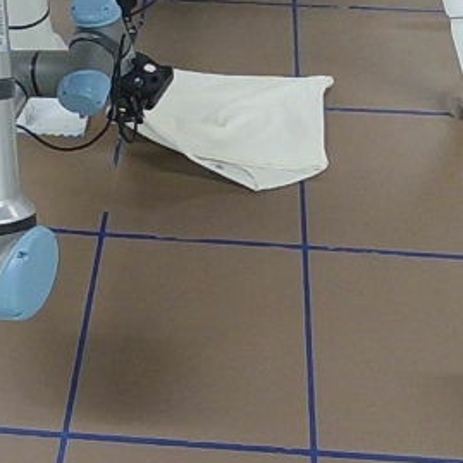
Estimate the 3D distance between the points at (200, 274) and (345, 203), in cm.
34.7
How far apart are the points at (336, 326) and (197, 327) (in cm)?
24.9
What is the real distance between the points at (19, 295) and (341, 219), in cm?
75.7
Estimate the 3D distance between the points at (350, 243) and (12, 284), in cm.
74.9
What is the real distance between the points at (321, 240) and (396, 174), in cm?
25.0
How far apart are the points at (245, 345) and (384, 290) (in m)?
0.290
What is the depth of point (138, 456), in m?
1.004
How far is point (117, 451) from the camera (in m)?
1.006
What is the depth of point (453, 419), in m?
1.038
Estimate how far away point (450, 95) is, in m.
1.484
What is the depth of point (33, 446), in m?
1.012
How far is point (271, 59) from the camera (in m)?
1.568
